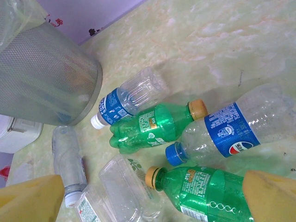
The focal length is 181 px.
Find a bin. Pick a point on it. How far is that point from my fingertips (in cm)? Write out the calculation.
Where the fingertips would meet: at (152, 181), depth ≈ 9.3 cm
Bin: at (46, 78), depth ≈ 34.8 cm
Forward = object depth - fingertip depth = 34.8 - 9.3 = 25.5 cm
Right of the fingertips ≈ -20.2 cm
Down from the fingertips ≈ -10.0 cm
Total distance = √(forward² + right² + down²) = √(25.5² + (-20.2)² + (-10.0)²) = 34.0 cm
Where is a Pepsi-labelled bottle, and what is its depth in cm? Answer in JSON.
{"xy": [231, 129], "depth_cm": 19.5}
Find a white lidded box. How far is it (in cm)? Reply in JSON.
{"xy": [18, 134], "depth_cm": 51.5}
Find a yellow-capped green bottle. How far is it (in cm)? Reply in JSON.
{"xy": [208, 192], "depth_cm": 18.6}
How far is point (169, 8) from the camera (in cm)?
40.3
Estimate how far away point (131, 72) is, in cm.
40.8
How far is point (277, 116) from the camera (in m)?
0.18
